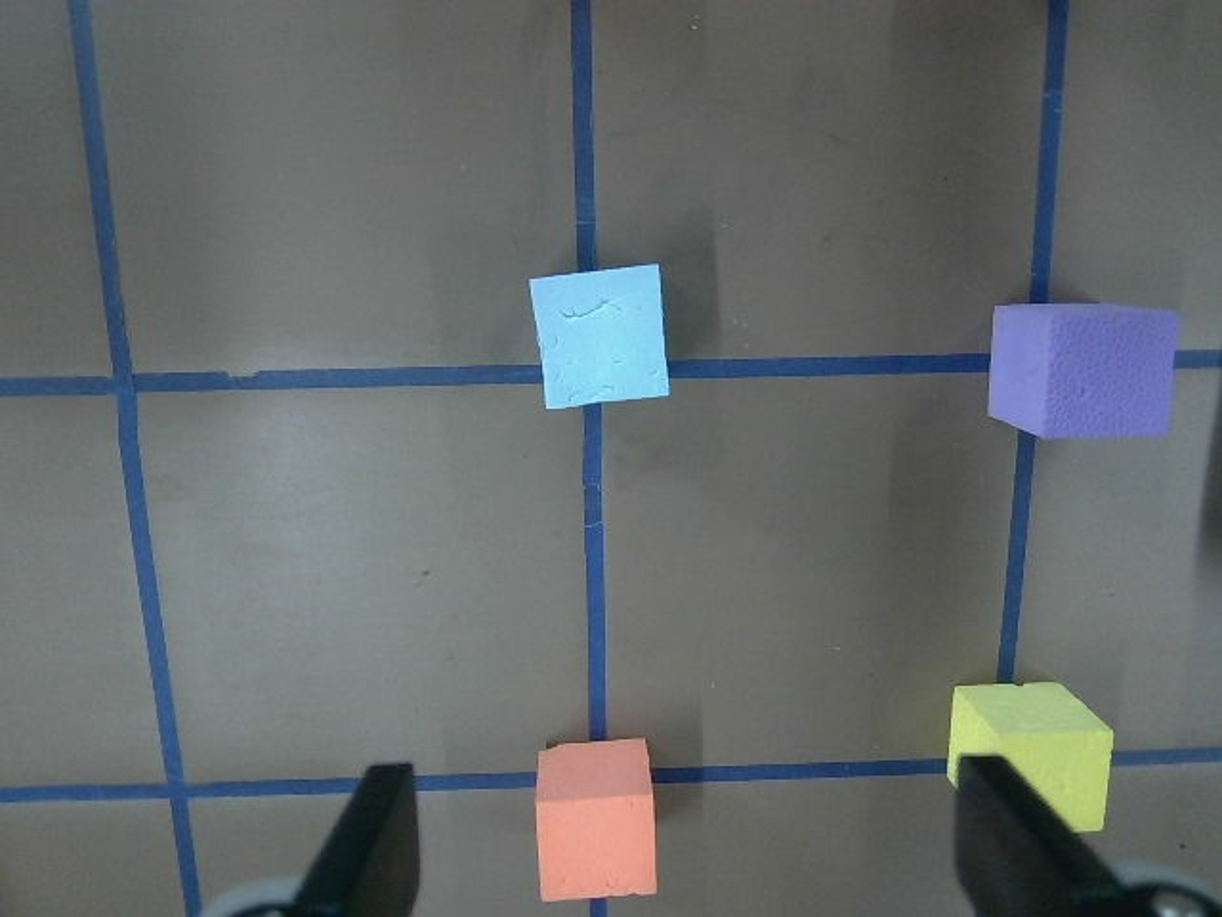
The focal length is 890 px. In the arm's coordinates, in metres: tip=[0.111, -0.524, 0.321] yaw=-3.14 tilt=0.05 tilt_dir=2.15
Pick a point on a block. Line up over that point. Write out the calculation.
Block: pixel (596, 784)
Going straight down, the gripper lands at: (621, 474)
Gap right in the image: about -0.017 m
Gap up in the image: about -0.159 m
Image right, in the arm's axes = (cos(yaw), sin(yaw)) = (cos(-3.14), sin(-3.14)) = (-1.000, -0.002)
Image up, in the arm's axes = (-sin(yaw), cos(yaw)) = (0.002, -1.000)
Move = gap right * image right + gap up * image up = -0.017 * (-1.000, -0.002) + (-0.159) * (0.002, -1.000) = (0.017, 0.159) m
New position = tip + move = (0.111, -0.524) + (0.017, 0.159) = (0.128, -0.365) m
Distance to move = sqrt(0.017^2 + 0.159^2) = 0.160 m
Lined up to begin with (within 0.02 m)? 0.160 >= 0.02, so no
